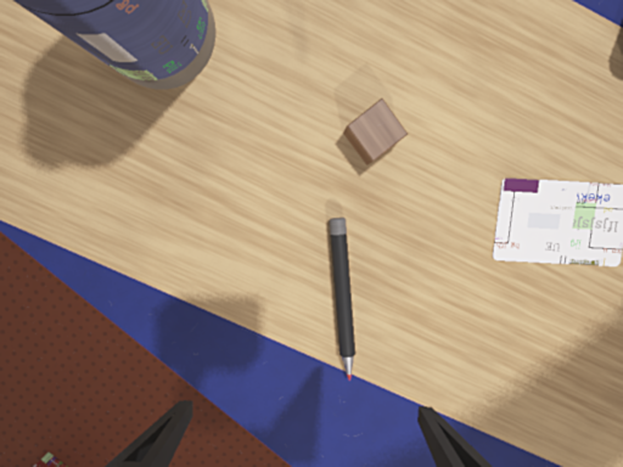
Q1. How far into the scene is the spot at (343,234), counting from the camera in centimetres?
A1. Approximately 19.2 cm.

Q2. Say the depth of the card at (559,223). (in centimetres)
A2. Looks like 20.2 cm.

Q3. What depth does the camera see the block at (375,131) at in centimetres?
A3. Approximately 17.6 cm.

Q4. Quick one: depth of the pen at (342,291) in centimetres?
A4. It's 19.5 cm away.

